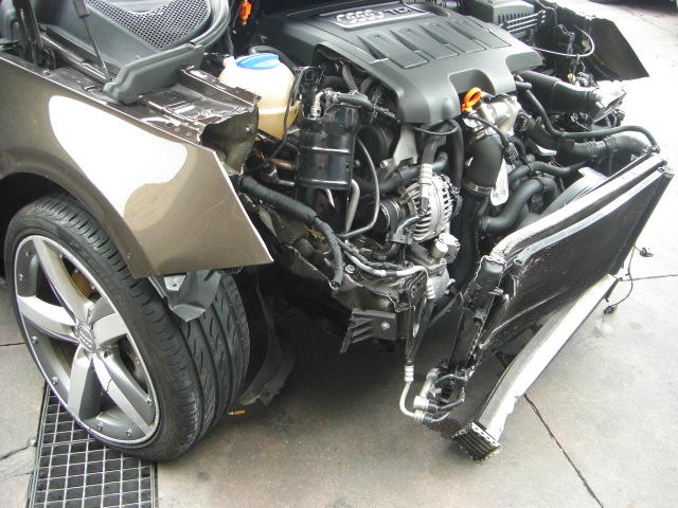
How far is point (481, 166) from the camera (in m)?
1.62
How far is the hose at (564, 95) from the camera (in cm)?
185.0
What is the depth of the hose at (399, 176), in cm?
165.0
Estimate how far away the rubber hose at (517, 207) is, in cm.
168.0
